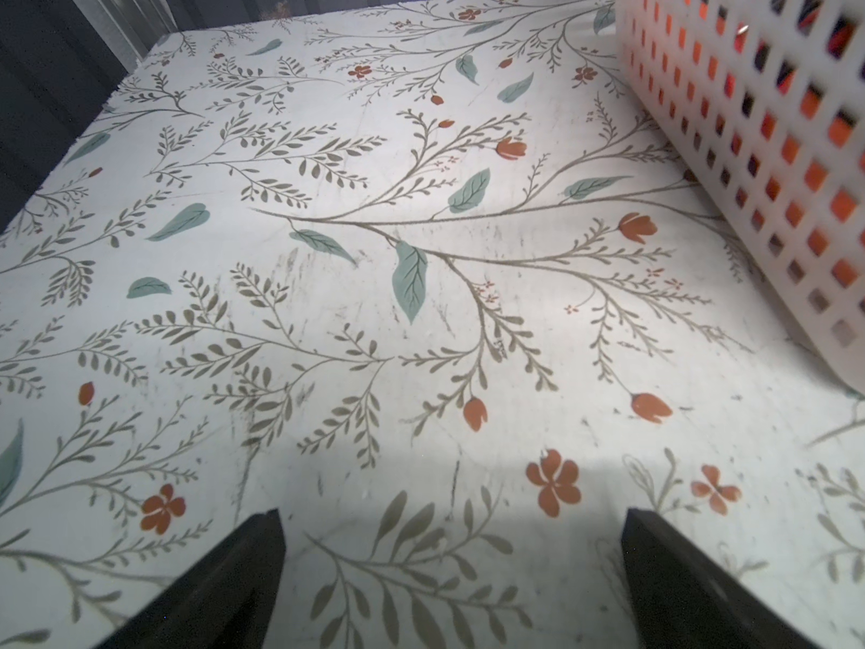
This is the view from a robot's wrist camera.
vertical gripper-frame offset to the basket near x=806, y=100?
up by 0.094m

Tell me the along-axis distance from the gripper's tips to the basket near x=806, y=100.
approx. 0.041m

Is the target, the basket near x=806, y=100, left or right of where the fingers are?
right

